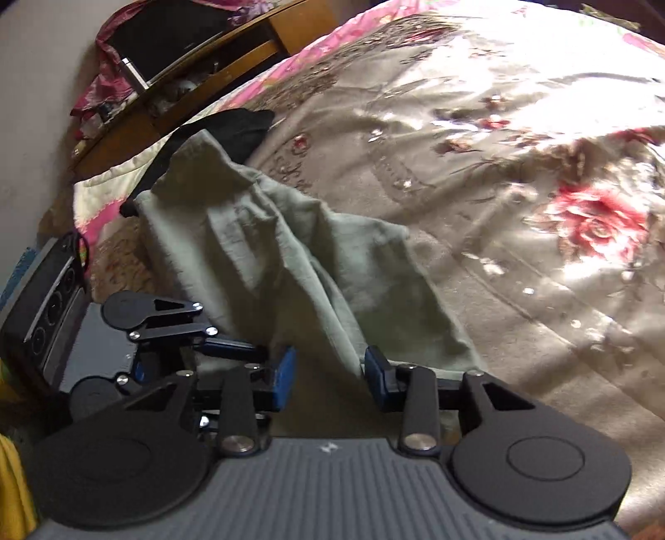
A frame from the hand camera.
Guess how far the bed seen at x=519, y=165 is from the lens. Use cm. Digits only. 20.9
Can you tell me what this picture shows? A black gripper with blue-tipped fingers is at a pale green piece of fabric lying on a shiny, flower-patterned bedspread, with a wooden piece of furniture in the background.
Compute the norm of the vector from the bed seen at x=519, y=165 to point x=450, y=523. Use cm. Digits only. 26.1
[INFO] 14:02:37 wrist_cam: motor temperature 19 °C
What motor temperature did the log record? 19 °C
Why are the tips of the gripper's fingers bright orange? They're blue, not orange.
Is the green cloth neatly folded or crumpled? Crumpled
